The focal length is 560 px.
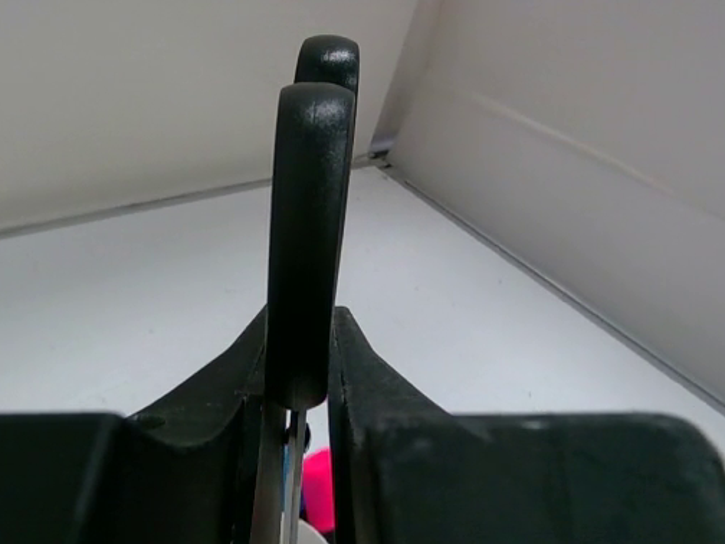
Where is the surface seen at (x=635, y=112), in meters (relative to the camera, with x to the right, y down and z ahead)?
(0.318, -0.186, 0.665)

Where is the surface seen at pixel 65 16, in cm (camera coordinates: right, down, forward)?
(-24.3, -20.9, 43.7)

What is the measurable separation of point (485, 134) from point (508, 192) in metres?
0.089

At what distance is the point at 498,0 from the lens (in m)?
0.737

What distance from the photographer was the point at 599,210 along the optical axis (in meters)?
0.721

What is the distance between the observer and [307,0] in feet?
1.973

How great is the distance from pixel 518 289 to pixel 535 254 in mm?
136

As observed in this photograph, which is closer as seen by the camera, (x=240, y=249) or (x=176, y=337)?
(x=176, y=337)

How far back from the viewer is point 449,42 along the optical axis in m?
0.806

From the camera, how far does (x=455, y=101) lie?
829 millimetres

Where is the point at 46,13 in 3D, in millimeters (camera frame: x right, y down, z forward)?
(-252, -206, 425)

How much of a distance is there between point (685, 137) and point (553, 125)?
0.507 ft

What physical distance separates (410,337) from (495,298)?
14.7cm

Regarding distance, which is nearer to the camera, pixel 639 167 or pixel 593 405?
pixel 593 405

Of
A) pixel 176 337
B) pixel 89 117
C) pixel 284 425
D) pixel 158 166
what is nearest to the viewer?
pixel 284 425

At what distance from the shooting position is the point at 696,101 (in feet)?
2.033

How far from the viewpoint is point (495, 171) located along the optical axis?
0.809m

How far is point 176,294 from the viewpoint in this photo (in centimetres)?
50.0

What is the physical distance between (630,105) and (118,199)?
0.591 meters

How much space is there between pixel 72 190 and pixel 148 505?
57.0 centimetres

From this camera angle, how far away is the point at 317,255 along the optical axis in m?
0.089

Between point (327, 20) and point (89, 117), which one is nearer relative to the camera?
point (89, 117)

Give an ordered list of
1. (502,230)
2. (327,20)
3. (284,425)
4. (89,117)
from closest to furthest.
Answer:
(284,425), (89,117), (327,20), (502,230)
